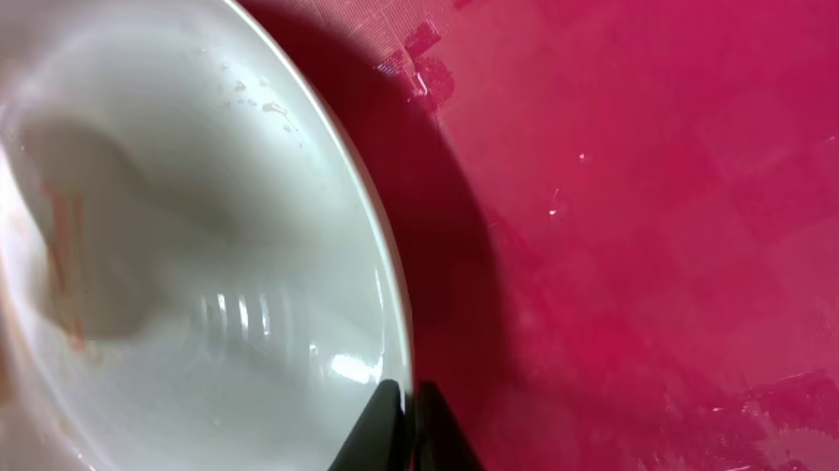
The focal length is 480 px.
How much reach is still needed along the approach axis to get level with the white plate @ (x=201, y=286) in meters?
0.039 meters.
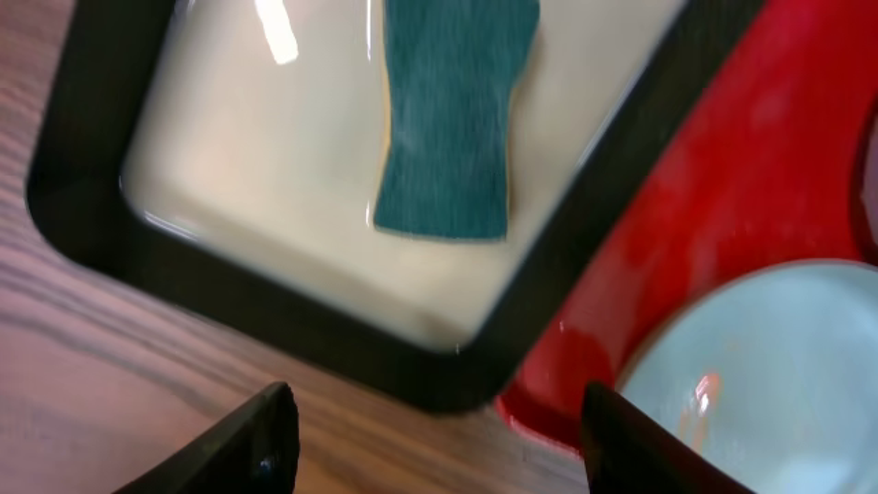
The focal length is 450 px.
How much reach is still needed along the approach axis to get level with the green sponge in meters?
0.094 meters.
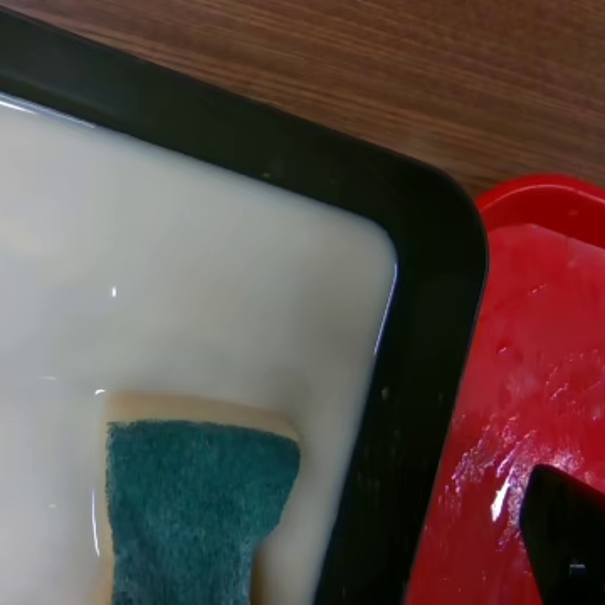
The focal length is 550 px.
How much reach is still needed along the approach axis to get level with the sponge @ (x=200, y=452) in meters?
0.041 meters.
